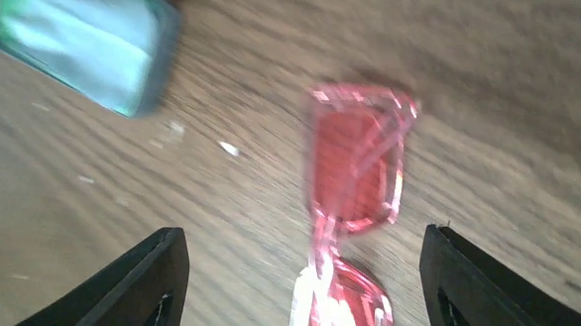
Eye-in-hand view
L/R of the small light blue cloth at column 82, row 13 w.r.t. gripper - Left
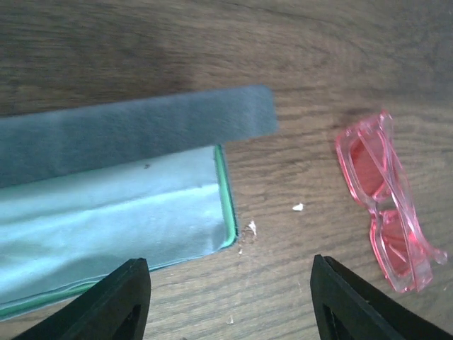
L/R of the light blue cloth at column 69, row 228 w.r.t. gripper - Left
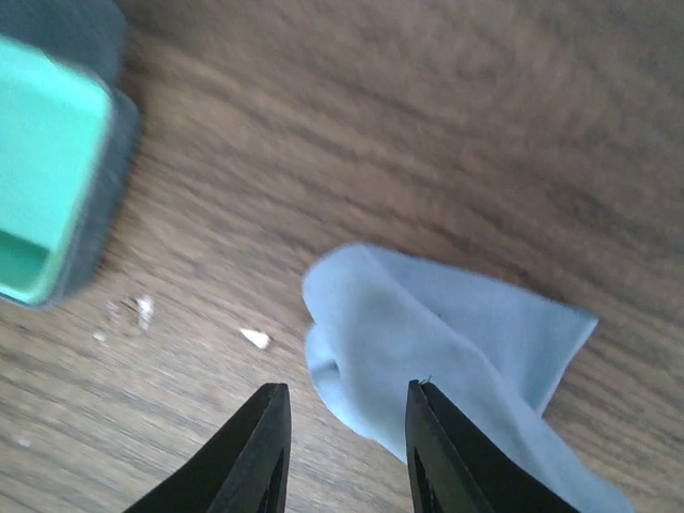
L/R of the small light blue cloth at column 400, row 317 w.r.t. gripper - Right
